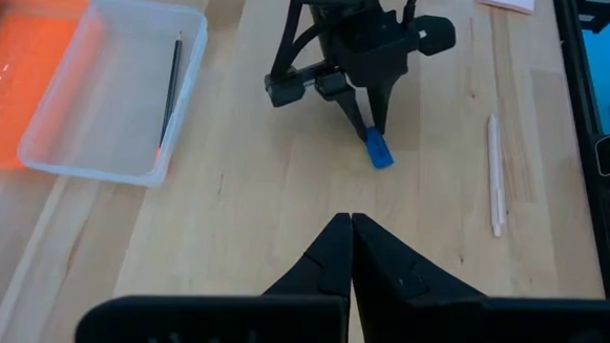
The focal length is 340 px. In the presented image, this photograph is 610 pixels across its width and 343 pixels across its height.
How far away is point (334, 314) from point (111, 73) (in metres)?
0.451

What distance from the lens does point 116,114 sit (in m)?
0.383

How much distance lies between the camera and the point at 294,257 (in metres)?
0.330

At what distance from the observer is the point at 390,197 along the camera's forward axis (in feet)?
1.160

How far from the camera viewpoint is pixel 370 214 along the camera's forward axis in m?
0.346

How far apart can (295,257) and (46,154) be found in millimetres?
273

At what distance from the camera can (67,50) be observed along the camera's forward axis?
37.0 centimetres

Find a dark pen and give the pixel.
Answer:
(173, 71)

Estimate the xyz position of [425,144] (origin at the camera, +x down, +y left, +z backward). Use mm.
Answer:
(-31, -136, -377)

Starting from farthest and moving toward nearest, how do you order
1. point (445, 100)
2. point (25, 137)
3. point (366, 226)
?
point (445, 100) > point (25, 137) > point (366, 226)

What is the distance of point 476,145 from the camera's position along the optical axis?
0.378 meters

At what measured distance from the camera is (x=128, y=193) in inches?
13.88

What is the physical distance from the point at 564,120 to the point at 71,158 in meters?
0.558

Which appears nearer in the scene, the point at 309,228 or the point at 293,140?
the point at 309,228

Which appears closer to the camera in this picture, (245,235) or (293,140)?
(245,235)

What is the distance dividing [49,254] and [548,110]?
562 millimetres

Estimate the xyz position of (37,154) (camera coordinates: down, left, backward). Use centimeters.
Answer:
(-1.6, 26.3, -34.2)

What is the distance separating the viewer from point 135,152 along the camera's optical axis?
1.203 feet
